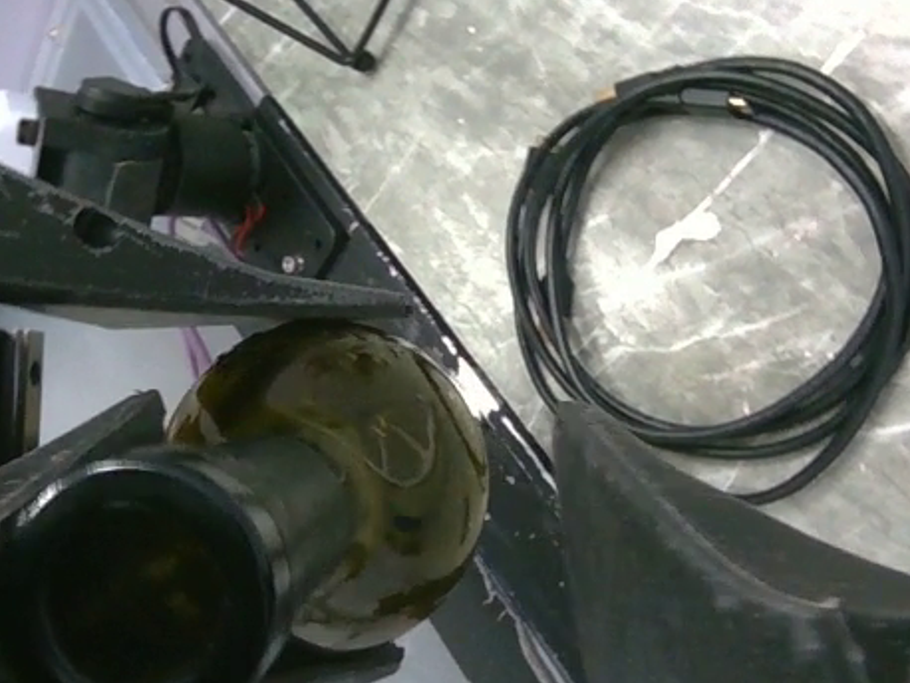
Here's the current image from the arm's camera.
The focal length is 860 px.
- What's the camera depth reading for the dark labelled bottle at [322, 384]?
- 171 mm
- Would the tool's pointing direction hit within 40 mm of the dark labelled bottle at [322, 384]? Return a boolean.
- true
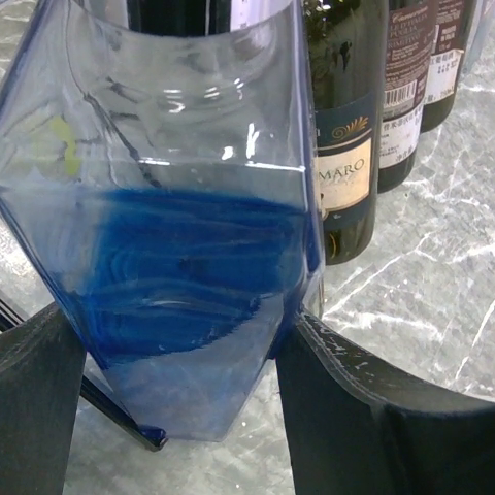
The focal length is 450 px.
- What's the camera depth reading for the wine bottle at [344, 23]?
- 220 mm
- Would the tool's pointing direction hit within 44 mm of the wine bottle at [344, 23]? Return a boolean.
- false
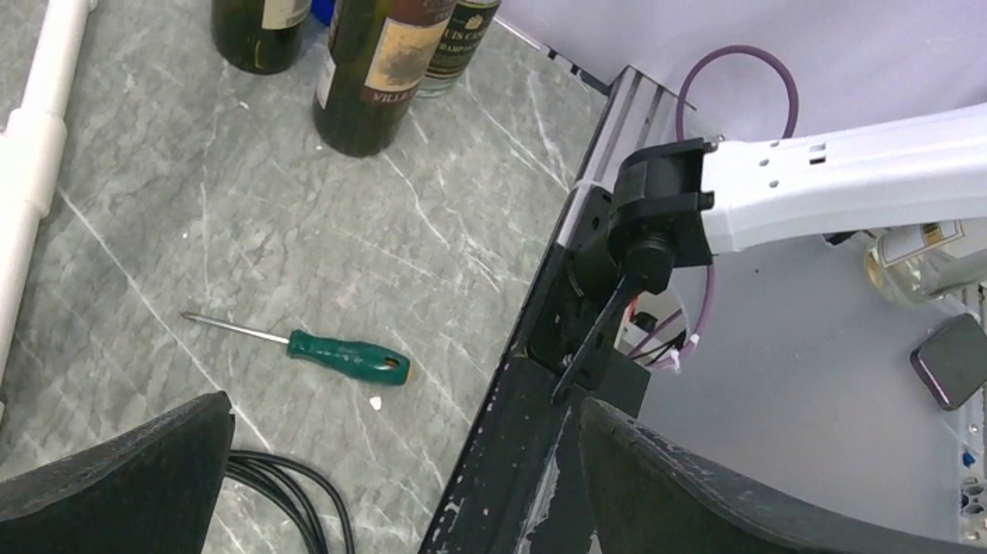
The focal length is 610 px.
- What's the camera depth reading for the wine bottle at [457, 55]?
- 504 mm
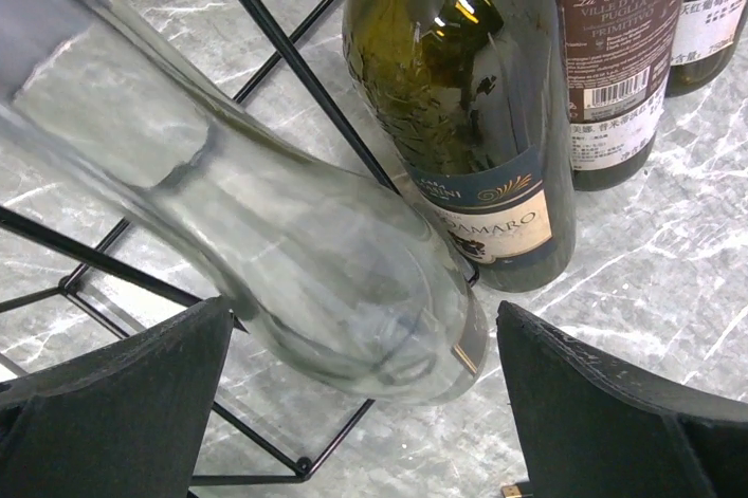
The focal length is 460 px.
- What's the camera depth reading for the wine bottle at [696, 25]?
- 248 mm
